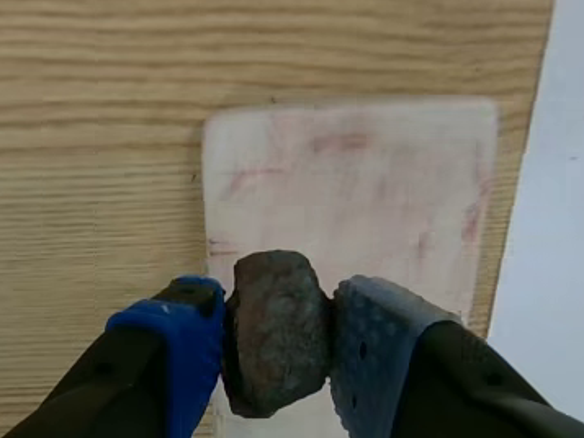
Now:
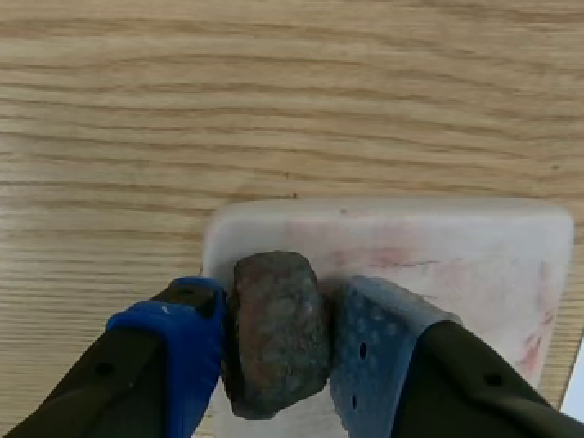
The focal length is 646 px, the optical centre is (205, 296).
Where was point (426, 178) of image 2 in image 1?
[376, 84]
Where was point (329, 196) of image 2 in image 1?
[299, 103]
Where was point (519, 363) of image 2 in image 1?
[461, 237]
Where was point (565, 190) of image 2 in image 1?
[486, 88]
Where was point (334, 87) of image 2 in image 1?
[300, 6]
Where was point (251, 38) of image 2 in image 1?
out of view
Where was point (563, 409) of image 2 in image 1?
[499, 286]
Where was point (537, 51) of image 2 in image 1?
out of view
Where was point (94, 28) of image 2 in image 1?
out of view
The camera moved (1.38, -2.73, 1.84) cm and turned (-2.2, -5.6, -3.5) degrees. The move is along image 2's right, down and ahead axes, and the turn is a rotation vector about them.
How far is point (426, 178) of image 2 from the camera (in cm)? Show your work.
Match in image 1: (376, 84)
Lens distortion: small
Without the rotation = (376, 84) rotated by (2.2, 5.6, 3.5) degrees = (463, 62)
Parallax in y = 62 - 178 = -116 px
Pixels from centre = 62 - 296 = -234 px
Depth = (focal length × move down - pixels from centre × move ahead) / parallax = (646 × (-2.73) - (-234) × 1.84) / (-116) = (-1763.58 - (-430.56)) / (-116) = -1333.02 / (-116) = 11.5 cm
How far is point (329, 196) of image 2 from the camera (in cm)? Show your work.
Match in image 1: (299, 103)
Lens distortion: small
Without the rotation = (299, 103) rotated by (2.2, 5.6, 3.5) degrees = (379, 80)
Parallax in y = 80 - 196 = -116 px
Pixels from centre = 80 - 296 = -216 px
Depth = (focal length × move down - pixels from centre × move ahead) / parallax = (646 × (-2.73) - (-216) × 1.84) / (-116) = (-1763.58 - (-397.44)) / (-116) = -1366.14 / (-116) = 11.8 cm
